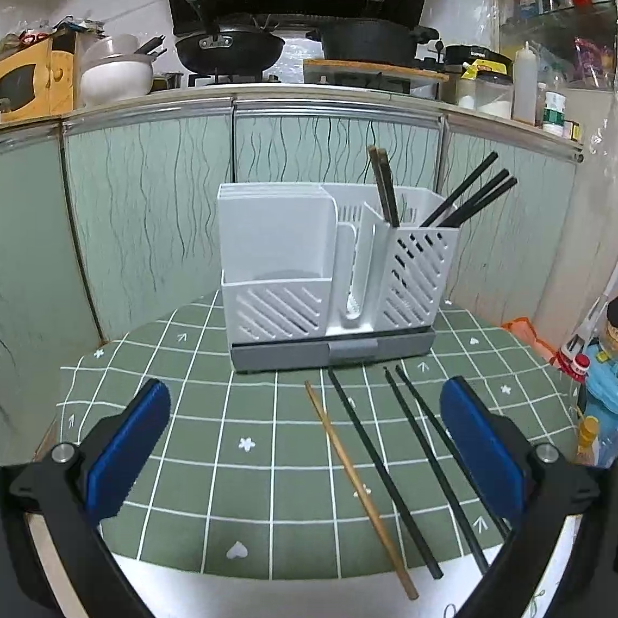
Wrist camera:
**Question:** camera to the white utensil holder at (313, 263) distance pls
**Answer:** 12.7 in.

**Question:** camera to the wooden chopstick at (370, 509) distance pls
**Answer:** 8.6 in.

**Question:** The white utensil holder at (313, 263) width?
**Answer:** 6.6 in.

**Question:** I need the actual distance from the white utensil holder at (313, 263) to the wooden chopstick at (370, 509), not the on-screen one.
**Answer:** 9.0 in.

